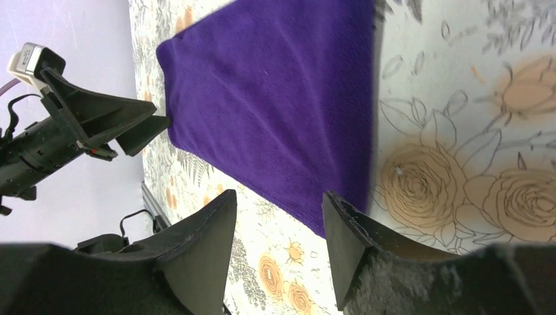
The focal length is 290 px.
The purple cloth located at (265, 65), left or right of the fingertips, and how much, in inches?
Left 0.4 in.

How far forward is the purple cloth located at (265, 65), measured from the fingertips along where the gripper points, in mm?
109 mm.

